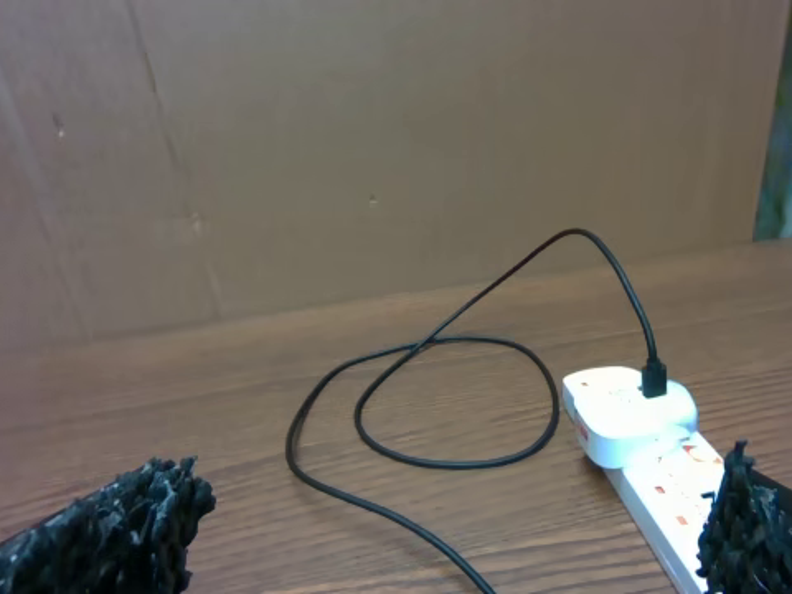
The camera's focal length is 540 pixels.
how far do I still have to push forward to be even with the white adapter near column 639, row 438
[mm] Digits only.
174
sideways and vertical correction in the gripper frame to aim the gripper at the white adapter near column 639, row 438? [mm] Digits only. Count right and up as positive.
103, -131
